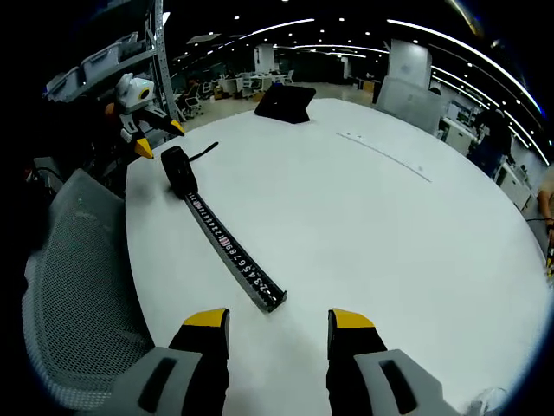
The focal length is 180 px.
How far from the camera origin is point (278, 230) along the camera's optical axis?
24.1cm

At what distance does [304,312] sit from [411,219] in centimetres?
22.3

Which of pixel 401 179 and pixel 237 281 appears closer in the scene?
pixel 237 281

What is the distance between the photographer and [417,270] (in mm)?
185

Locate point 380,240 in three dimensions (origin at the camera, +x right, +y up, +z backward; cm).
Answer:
(13.8, -2.9, -22.1)

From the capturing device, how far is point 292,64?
4.030 metres

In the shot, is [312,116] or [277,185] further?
[312,116]

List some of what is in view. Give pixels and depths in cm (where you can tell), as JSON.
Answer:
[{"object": "blade", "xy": [229, 251], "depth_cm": 21.0}, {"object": "case", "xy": [177, 169], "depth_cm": 28.7}, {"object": "mesh chair", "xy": [77, 286]}]

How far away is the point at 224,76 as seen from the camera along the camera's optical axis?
395.9 cm

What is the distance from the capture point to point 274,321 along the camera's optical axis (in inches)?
6.48

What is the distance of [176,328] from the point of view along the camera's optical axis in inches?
6.06

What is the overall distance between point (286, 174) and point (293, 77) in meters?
5.814

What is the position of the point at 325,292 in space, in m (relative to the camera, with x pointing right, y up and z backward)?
(0.051, -0.079, -0.183)

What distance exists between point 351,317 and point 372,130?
57.8 centimetres

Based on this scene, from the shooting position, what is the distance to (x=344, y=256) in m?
0.211

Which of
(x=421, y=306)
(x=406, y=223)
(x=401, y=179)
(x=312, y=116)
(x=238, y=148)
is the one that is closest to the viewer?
(x=421, y=306)

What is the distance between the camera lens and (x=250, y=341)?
0.151m

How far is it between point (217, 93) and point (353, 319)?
5.563 meters
